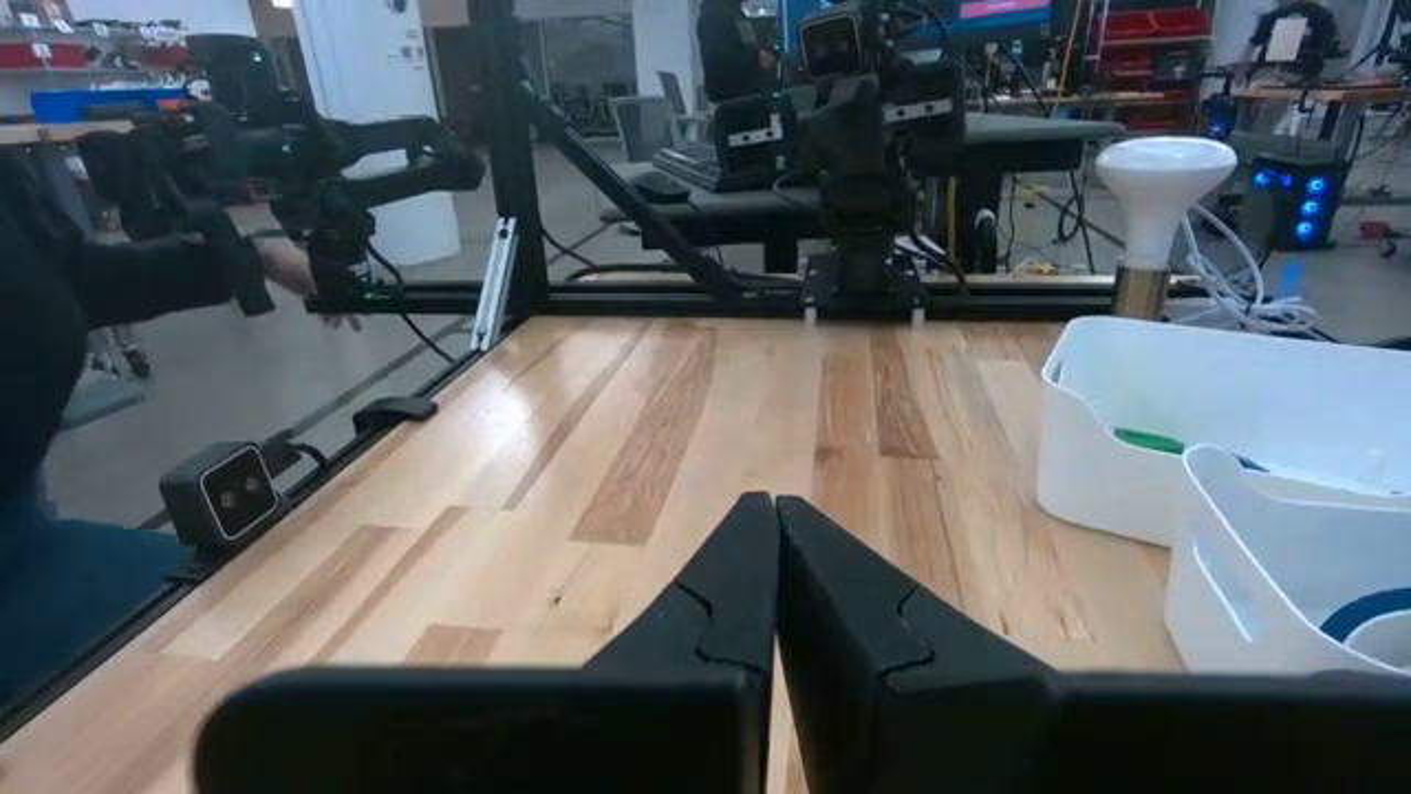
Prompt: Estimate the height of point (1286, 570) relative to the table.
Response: Relative to the table, the height of point (1286, 570) is 0.029 metres.

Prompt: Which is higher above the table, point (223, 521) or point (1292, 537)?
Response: The one that's higher is point (1292, 537).

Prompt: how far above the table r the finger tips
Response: To bring its tips level with the table, the hand must descend 0.182 metres.

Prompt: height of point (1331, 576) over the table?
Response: Point (1331, 576) is 0.028 metres above the table.

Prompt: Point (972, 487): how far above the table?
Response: Measured up from the table, point (972, 487) is at 0.000 metres.

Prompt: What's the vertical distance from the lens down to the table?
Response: The lens's height over the table is 0.246 metres.

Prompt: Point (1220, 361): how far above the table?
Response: Point (1220, 361) is 0.066 metres above the table.

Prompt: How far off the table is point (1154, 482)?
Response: Measured up from the table, point (1154, 482) is at 0.044 metres.

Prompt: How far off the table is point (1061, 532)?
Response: Measured up from the table, point (1061, 532) is at 0.000 metres.

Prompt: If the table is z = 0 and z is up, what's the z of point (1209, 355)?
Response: Measured up from the table, point (1209, 355) is at 0.069 metres.

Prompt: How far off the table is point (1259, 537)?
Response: Point (1259, 537) is 0.045 metres above the table.

